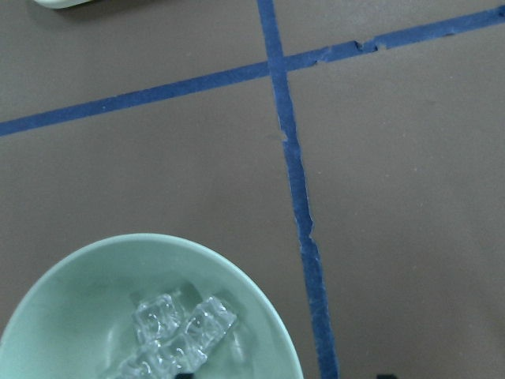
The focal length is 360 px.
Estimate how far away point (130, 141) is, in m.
0.23
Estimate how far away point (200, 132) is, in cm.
22.2
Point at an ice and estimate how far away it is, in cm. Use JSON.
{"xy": [158, 316], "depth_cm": 19.5}
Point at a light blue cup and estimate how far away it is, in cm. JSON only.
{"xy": [69, 331], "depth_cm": 18.2}
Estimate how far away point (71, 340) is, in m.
0.18
